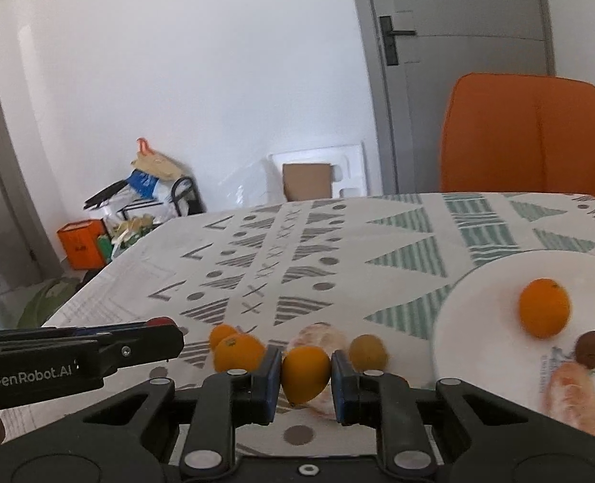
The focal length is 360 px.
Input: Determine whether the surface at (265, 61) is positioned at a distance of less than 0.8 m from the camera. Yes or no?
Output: No
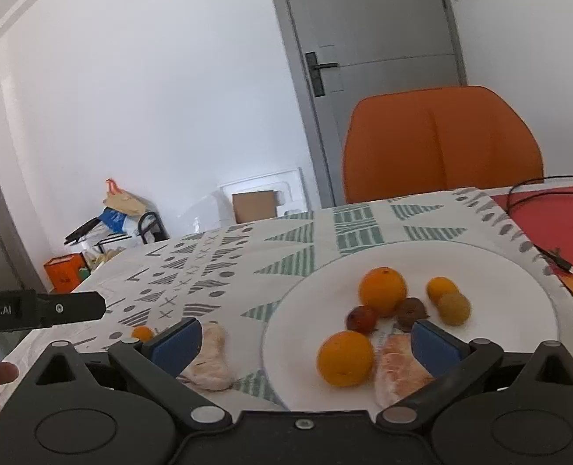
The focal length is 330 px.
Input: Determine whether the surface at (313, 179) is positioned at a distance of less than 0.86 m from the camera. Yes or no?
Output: No
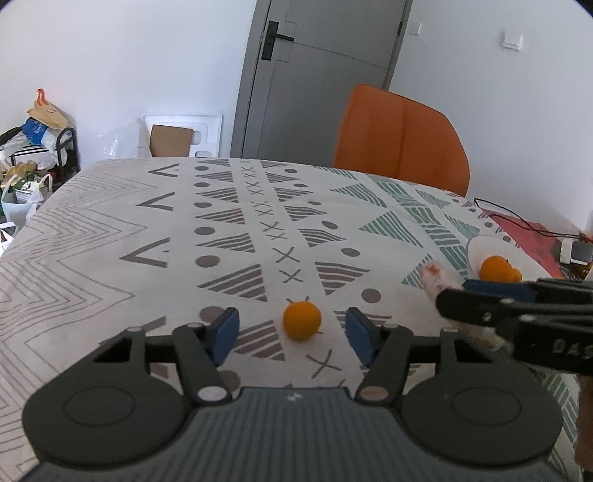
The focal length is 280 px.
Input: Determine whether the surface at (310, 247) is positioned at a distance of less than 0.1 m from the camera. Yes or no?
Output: No
